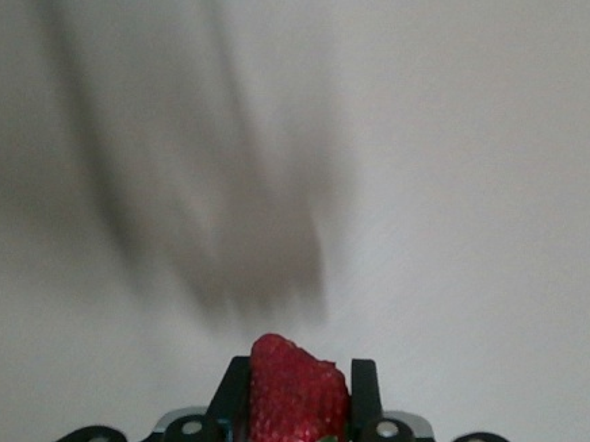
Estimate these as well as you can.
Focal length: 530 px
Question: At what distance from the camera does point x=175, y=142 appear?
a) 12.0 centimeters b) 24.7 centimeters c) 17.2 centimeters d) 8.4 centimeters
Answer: c

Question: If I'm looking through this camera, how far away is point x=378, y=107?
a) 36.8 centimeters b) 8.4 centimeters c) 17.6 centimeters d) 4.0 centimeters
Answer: c

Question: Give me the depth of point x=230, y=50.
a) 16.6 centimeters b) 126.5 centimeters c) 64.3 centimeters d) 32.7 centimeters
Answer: a

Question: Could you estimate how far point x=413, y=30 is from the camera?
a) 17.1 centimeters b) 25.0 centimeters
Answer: a

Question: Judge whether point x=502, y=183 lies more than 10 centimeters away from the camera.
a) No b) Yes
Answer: b

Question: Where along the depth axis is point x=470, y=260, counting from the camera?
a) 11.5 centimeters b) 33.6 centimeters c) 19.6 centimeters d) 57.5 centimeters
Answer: c

